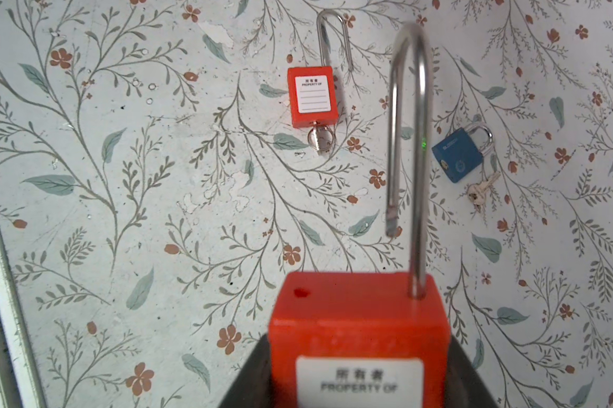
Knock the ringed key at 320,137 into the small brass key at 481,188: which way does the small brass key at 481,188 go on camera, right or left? right
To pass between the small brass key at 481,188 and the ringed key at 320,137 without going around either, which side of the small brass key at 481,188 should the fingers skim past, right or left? left
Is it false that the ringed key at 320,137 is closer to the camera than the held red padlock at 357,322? yes
